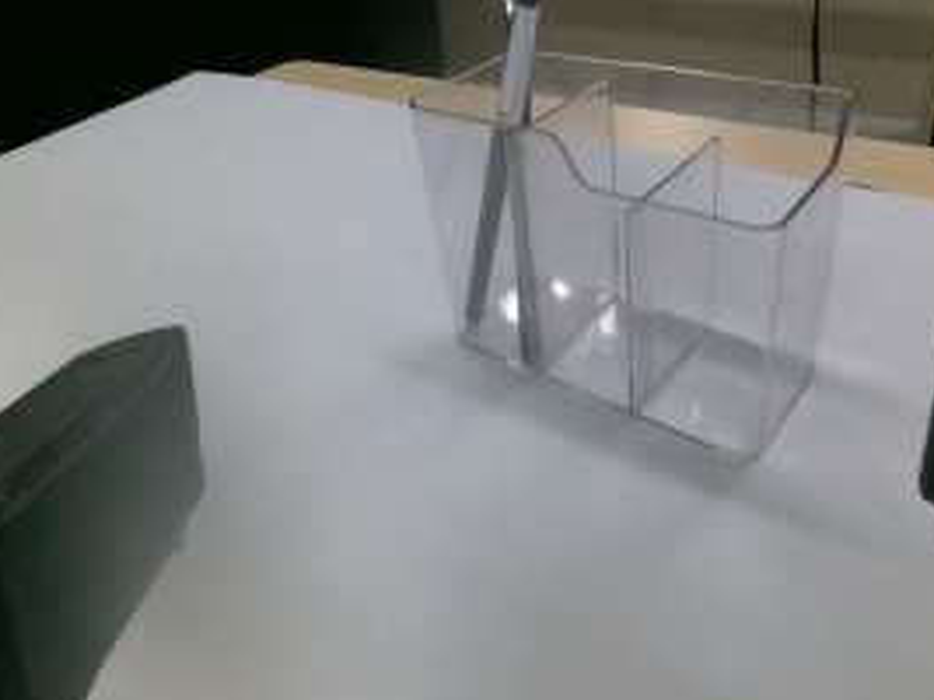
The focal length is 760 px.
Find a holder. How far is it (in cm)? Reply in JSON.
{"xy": [634, 215], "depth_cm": 21.2}
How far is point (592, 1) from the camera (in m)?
1.548
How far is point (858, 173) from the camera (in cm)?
41.9
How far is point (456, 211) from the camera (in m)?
0.263
